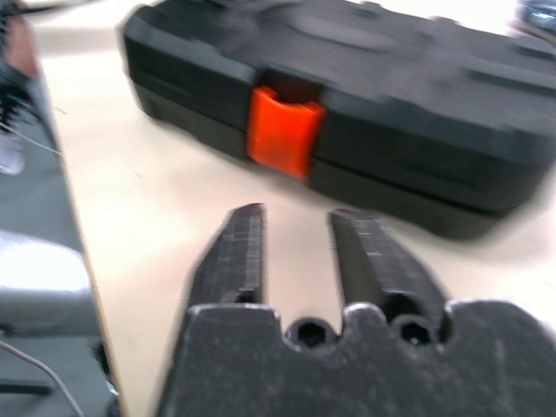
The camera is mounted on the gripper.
Give the depth of the spot at x=164, y=260 relative to the camera.
Answer: 155 millimeters
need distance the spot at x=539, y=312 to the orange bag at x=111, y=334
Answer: not in frame
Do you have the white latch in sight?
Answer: no
From this vantage point, how far off is the spot at x=185, y=182?
Answer: 187 millimeters
